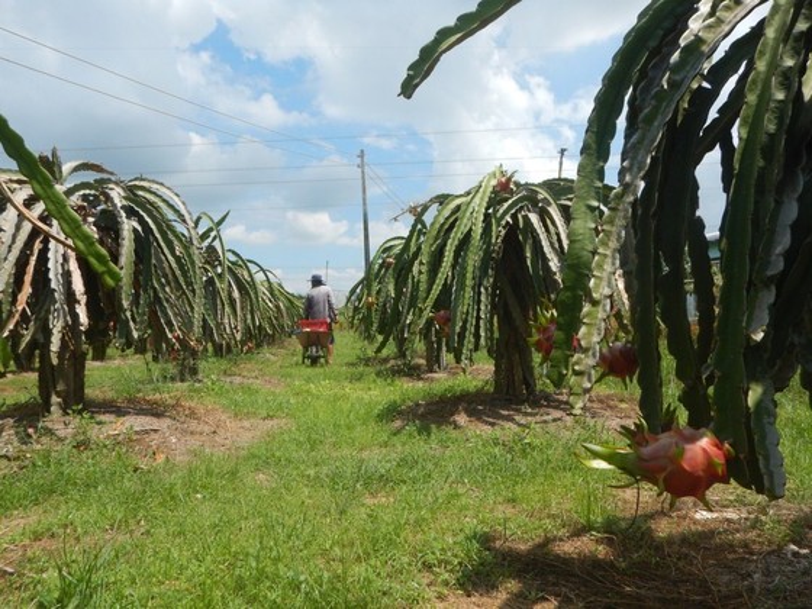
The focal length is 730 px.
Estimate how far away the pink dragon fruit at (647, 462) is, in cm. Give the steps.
Endpoints: (579, 456), (731, 456)
Actual size: about 30.0 cm
Size in pixels = 731 - 579 = 152 px
Distance from the camera = focal length * actual size / size in pixels = 730 * 30.0 / 152 = 144.1 cm
